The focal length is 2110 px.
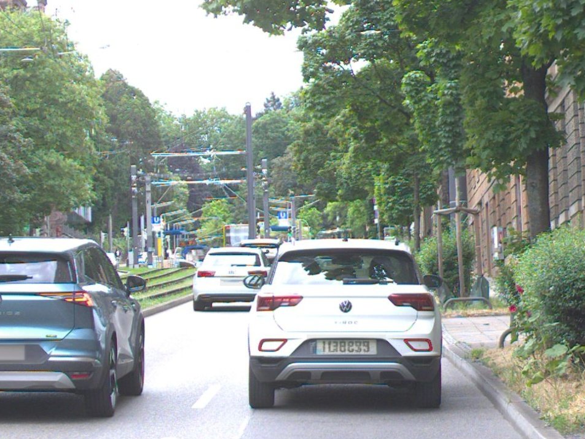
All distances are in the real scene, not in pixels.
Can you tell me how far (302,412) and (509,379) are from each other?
2.82 m

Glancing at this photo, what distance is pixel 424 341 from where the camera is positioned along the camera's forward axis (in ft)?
59.4

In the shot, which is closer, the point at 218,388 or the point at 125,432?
the point at 125,432

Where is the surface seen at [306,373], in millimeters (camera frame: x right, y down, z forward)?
(118, 1312, 18062)

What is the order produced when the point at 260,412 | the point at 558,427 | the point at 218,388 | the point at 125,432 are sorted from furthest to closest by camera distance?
the point at 218,388, the point at 260,412, the point at 125,432, the point at 558,427

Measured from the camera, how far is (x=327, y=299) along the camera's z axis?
1819cm

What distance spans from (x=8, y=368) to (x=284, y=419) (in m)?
2.84

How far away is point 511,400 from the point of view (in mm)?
19591

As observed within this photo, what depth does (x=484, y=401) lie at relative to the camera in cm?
2036

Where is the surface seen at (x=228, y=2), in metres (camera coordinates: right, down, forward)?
(-0.74, -2.50, 24.52)

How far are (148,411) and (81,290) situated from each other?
8.58 ft

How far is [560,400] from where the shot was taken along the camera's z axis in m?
17.7

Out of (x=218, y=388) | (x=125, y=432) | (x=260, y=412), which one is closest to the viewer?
(x=125, y=432)

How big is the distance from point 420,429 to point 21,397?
3302 mm

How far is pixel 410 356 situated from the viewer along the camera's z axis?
59.3 ft

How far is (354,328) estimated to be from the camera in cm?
1812

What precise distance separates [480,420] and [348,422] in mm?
1211

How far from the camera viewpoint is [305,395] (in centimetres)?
1883

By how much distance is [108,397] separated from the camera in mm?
17453

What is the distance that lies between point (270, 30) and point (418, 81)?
23.3 metres

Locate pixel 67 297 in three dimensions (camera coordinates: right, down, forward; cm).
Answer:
(-182, 63, 1713)

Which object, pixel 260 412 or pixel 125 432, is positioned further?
pixel 260 412
